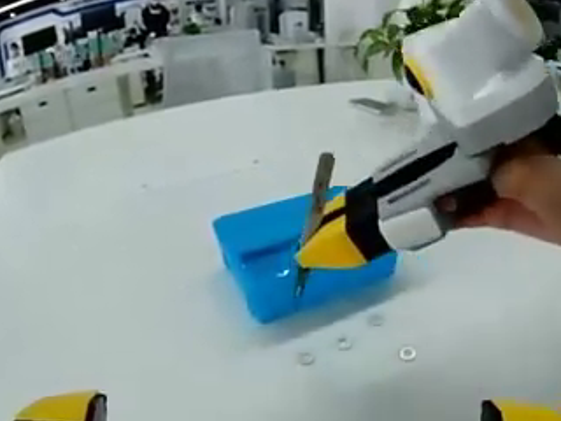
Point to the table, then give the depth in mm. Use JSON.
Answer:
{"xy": [156, 206], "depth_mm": 546}

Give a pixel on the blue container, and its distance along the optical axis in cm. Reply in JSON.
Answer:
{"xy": [262, 244], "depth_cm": 42.2}

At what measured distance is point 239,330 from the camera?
327mm

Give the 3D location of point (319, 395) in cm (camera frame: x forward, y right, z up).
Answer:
(26.1, 3.0, -14.4)

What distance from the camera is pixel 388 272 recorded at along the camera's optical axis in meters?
0.373

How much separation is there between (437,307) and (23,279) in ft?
1.648

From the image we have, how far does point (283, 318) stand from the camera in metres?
0.337

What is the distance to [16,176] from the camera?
0.747m

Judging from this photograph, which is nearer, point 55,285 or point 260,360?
point 260,360

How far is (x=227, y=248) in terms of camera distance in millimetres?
353

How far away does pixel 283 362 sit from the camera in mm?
293

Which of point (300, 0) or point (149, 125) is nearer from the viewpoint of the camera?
point (149, 125)

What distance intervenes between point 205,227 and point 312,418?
30.3 centimetres

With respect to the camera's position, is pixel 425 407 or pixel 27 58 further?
pixel 27 58

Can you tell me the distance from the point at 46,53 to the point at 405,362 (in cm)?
505.1

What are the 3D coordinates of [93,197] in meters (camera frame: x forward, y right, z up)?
(0.594, -0.329, 0.024)

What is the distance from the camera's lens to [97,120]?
227.3 cm

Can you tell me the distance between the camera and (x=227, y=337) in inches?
12.64

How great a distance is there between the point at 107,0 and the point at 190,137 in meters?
4.836
